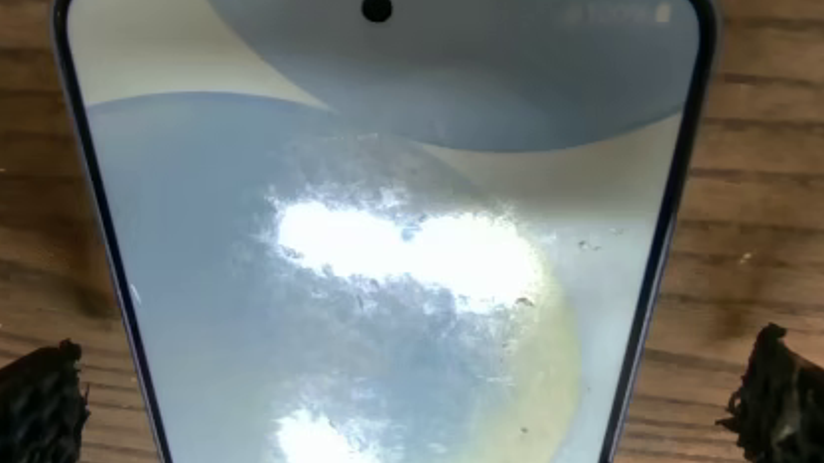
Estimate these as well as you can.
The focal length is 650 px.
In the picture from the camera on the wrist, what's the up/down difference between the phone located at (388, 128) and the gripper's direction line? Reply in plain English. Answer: It's 4.0 cm up.
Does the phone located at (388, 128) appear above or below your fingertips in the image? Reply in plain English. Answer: In the image, the phone located at (388, 128) is above the fingertips.
